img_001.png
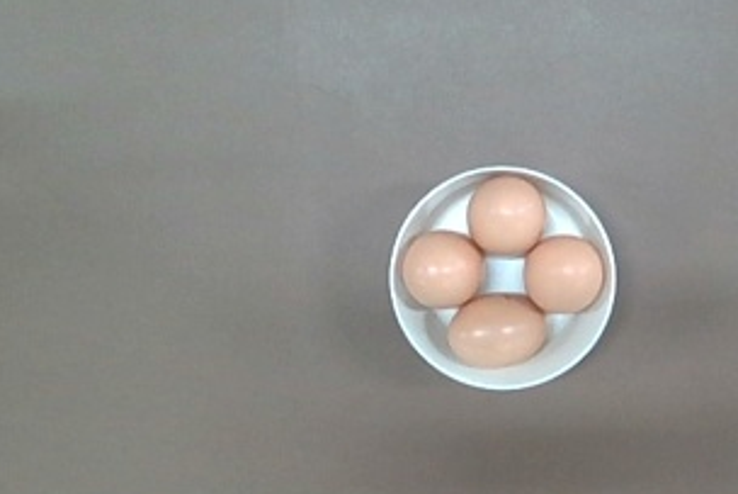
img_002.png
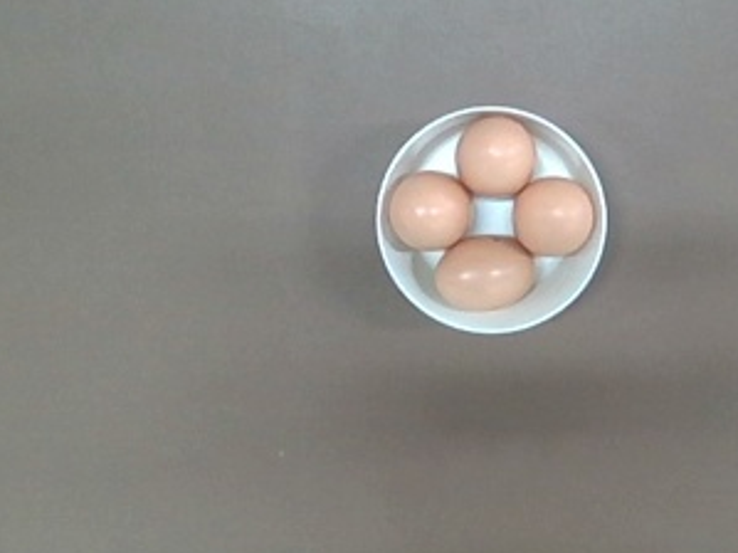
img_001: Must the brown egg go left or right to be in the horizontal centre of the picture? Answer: left
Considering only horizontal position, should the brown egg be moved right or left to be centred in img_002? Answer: left
